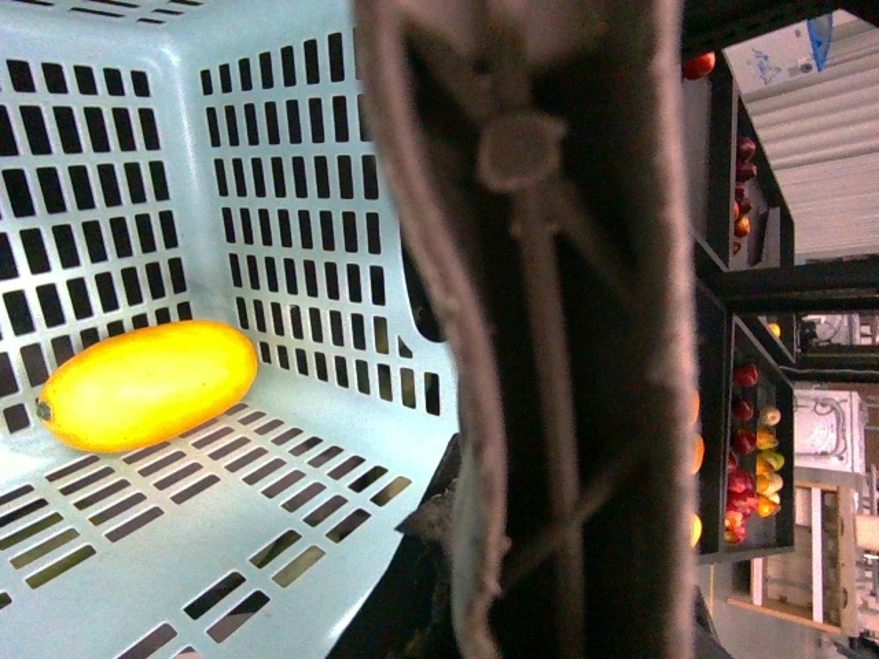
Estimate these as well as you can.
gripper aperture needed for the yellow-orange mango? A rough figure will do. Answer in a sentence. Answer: For the yellow-orange mango, the width is 59 mm.
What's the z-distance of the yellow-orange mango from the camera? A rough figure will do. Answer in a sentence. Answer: The distance from the camera to the yellow-orange mango is 267 mm.
